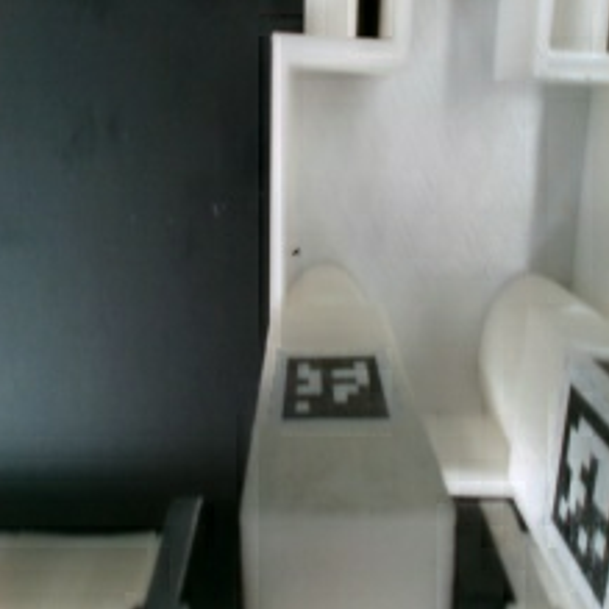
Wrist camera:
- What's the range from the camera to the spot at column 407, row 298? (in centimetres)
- about 14.9 centimetres
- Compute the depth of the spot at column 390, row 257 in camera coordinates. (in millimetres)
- about 147 millimetres
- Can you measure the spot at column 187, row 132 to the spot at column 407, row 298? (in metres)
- about 0.079 metres
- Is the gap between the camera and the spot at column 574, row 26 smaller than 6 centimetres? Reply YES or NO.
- NO
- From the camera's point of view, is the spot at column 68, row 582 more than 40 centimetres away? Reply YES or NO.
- NO
